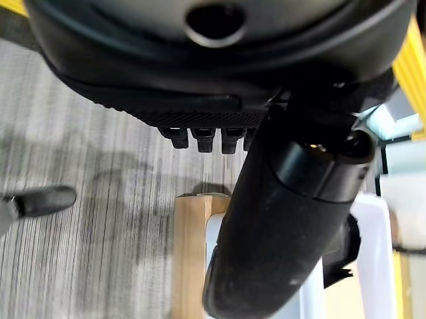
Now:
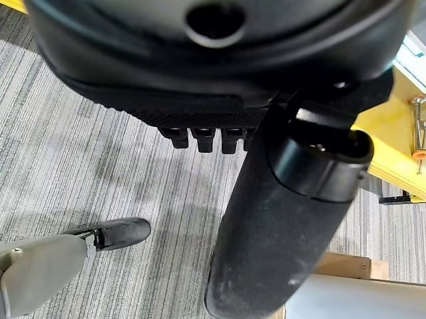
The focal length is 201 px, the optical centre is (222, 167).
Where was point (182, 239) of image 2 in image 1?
[113, 202]
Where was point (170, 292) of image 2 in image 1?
[106, 249]
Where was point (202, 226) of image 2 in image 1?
[133, 189]
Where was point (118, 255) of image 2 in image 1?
[45, 222]
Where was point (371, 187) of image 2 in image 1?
hidden
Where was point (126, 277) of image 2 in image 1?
[57, 242]
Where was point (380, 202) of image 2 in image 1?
hidden
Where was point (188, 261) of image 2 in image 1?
[123, 220]
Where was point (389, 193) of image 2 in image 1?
hidden
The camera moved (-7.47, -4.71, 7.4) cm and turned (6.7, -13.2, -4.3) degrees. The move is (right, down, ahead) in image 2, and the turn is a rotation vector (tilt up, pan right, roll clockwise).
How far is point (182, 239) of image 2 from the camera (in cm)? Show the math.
Match in image 1: (113, 202)
Lens distortion: small
Without the rotation = (113, 202) rotated by (-6.7, 13.2, 4.3) degrees = (162, 216)
Shift in y = 216 - 239 = -23 px
Pixels from centre = 216 - 167 = 49 px
Depth = (focal length · move down - pixels from centre · move ahead) / shift = (201 · (-4.71) - 49 · 7.4) / (-23) = (-946.71 - 362.6) / (-23) = -1309.31 / (-23) = 56.9 cm
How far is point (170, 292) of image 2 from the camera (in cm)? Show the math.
Match in image 1: (106, 249)
Lens distortion: small
Without the rotation = (106, 249) rotated by (-6.7, 13.2, 4.3) degrees = (151, 261)
Shift in y = 261 - 292 = -31 px
Pixels from centre = 261 - 167 = 94 px
Depth = (focal length · move down - pixels from centre · move ahead) / shift = (201 · (-4.71) - 94 · 7.4) / (-31) = (-946.71 - 695.6) / (-31) = -1642.31 / (-31) = 53.0 cm
